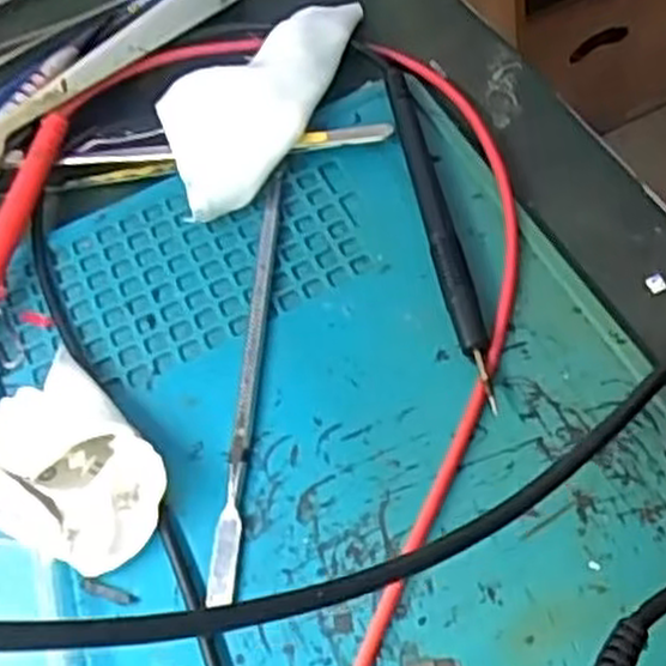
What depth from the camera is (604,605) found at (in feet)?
0.69

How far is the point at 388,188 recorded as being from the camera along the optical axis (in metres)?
0.29

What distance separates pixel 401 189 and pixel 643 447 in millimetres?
113

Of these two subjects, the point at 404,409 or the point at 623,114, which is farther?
the point at 623,114

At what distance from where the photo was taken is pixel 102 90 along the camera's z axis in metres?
0.32

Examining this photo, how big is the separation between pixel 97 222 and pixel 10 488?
0.310 feet

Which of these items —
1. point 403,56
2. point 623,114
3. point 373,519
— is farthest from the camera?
point 623,114

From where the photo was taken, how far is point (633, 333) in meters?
0.25

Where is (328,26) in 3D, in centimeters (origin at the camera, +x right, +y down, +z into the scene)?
(-0.1, -10.8, 32.8)

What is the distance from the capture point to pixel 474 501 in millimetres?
231

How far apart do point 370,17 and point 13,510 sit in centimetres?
20.7

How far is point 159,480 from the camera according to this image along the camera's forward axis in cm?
23.7

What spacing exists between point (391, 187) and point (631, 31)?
1.02 meters

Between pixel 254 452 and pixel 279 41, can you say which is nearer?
pixel 254 452

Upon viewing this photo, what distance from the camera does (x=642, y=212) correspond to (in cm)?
27.0

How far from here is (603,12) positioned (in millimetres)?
1125

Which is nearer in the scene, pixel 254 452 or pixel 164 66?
pixel 254 452

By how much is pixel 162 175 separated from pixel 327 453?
0.12 m

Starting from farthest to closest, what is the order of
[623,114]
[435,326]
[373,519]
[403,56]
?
[623,114] > [403,56] > [435,326] > [373,519]

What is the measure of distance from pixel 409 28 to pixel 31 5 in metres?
0.15

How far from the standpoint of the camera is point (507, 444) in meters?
0.24

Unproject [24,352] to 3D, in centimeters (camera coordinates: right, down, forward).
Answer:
(-9.0, 0.6, 28.6)

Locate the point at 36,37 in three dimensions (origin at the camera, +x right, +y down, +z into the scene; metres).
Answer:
(-0.108, -0.110, 0.359)
